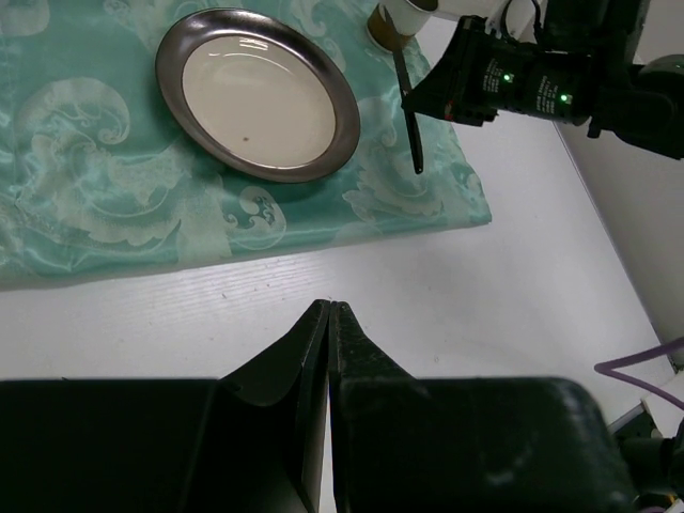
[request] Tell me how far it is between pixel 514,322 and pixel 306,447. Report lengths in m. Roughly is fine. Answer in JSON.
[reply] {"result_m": 0.51}
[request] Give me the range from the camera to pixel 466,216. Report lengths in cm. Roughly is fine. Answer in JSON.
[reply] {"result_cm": 55}
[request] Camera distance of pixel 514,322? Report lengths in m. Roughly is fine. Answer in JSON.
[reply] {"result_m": 0.54}
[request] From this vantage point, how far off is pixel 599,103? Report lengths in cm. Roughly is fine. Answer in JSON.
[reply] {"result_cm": 33}
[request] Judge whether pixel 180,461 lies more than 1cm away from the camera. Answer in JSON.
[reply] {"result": true}
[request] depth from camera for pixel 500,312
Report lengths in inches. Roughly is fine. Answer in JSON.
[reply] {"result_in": 21}
